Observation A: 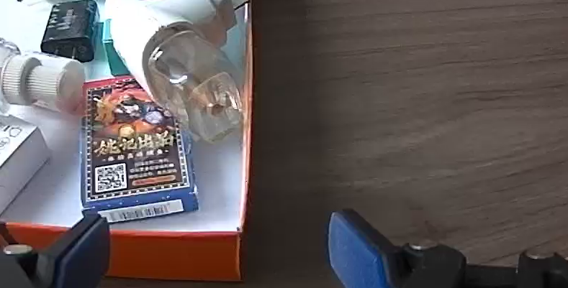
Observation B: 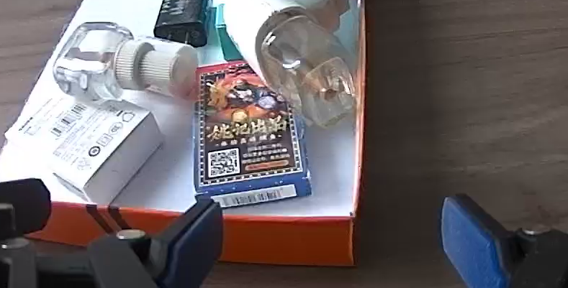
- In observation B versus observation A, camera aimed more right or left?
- left
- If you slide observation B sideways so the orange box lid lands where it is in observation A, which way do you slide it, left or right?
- left
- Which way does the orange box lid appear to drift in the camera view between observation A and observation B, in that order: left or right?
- right
